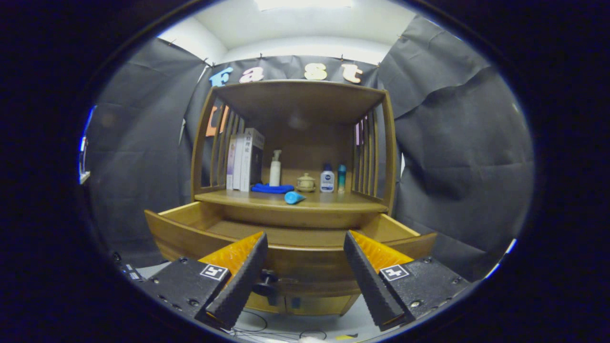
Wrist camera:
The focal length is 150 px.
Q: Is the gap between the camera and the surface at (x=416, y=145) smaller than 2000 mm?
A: yes
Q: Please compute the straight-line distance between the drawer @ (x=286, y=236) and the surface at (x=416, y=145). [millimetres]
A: 889
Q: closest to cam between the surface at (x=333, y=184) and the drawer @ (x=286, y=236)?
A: drawer @ (x=286, y=236)
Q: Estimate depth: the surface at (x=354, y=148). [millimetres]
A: 679
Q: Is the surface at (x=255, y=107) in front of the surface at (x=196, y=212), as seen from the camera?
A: no
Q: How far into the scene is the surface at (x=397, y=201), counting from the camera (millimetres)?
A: 883
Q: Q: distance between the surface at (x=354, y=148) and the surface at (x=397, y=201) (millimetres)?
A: 551
